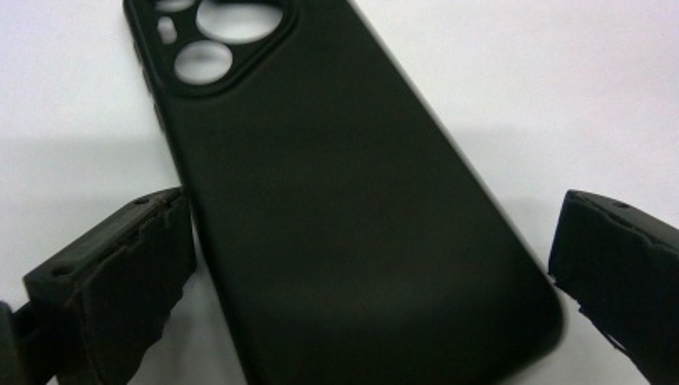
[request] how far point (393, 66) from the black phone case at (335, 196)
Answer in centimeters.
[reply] about 5.2 centimetres
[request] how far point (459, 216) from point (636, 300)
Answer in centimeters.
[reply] about 4.1 centimetres
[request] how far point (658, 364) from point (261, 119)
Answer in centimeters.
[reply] about 10.4 centimetres
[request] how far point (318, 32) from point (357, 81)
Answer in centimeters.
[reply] about 2.4 centimetres
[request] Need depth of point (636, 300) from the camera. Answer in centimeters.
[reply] about 6.8 centimetres
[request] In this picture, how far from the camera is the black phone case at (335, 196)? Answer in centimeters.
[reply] about 9.8 centimetres
